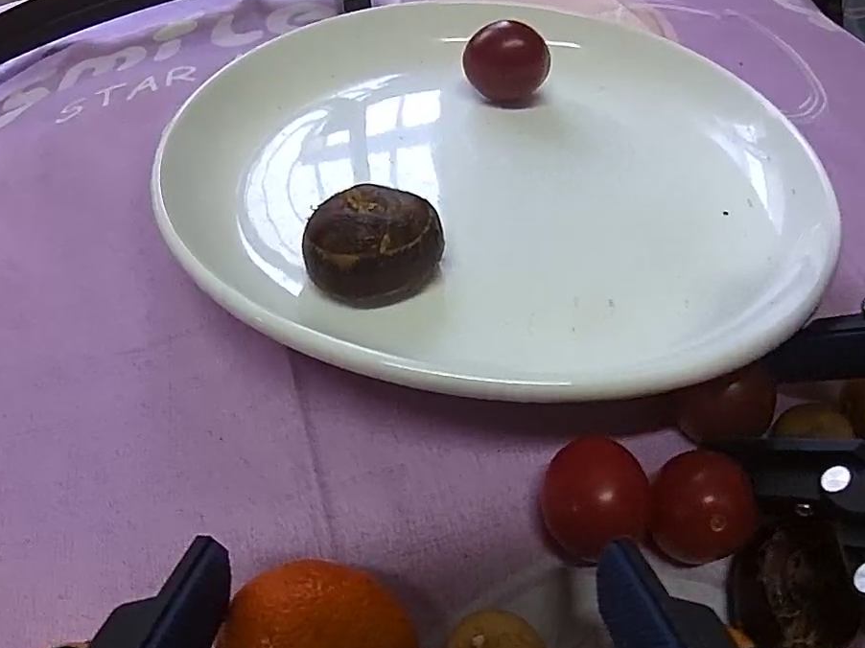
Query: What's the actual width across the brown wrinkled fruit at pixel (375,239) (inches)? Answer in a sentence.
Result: In reality, the brown wrinkled fruit at pixel (375,239) is 1.6 inches wide.
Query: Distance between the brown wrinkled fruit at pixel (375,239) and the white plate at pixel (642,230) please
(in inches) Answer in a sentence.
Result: The white plate at pixel (642,230) lies at a distance from the brown wrinkled fruit at pixel (375,239) of about 4.0 inches.
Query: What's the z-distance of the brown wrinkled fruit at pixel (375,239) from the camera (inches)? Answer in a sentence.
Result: Seen from the camera, the brown wrinkled fruit at pixel (375,239) lies at a depth of 6.4 inches.
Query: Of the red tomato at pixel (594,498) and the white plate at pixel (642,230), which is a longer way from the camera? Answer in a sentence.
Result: Of the pair the red tomato at pixel (594,498) and the white plate at pixel (642,230), the one farther out is the white plate.
